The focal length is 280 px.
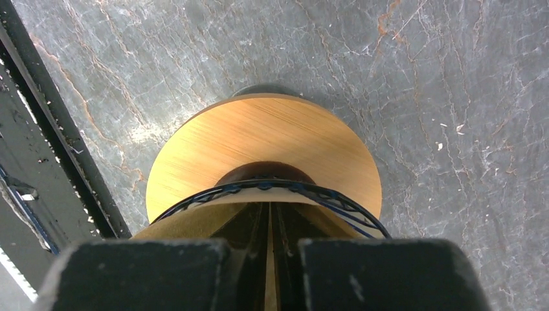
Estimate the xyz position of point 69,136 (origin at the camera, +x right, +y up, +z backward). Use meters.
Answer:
(-0.202, 0.020, -0.273)

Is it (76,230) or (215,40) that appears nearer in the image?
(215,40)

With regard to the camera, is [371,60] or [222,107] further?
[371,60]

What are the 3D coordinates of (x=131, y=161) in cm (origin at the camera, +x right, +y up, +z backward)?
(-14.5, -0.6, -28.3)

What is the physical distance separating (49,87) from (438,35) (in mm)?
354

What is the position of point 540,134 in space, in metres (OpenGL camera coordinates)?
(0.275, 0.022, -0.285)

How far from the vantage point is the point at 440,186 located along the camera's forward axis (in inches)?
12.05

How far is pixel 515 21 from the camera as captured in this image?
241 millimetres

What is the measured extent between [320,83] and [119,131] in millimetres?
198

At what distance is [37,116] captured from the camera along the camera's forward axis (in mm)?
264

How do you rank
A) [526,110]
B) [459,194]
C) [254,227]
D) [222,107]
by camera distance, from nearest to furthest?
[254,227], [222,107], [526,110], [459,194]

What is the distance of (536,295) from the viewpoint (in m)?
0.38

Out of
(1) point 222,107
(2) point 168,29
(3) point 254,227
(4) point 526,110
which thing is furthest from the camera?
(4) point 526,110

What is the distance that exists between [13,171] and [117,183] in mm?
100

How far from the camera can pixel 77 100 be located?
0.26 m

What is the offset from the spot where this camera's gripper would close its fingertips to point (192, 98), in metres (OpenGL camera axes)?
(-0.073, 0.071, -0.110)

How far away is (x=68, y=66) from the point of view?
24.4cm

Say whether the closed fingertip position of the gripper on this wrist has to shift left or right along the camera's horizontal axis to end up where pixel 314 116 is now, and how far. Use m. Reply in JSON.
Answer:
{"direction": "right", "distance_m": 0.020}

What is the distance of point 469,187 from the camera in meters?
0.31

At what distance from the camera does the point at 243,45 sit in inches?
9.53

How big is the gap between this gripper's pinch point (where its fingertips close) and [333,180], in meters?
0.03

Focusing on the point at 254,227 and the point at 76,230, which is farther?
the point at 76,230

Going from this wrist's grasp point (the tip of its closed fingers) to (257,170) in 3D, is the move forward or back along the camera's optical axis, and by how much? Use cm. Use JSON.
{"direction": "back", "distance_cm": 2.1}

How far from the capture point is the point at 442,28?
0.24 metres

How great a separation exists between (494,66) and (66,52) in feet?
1.26

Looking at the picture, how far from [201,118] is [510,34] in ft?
0.94

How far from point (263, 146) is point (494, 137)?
0.28m
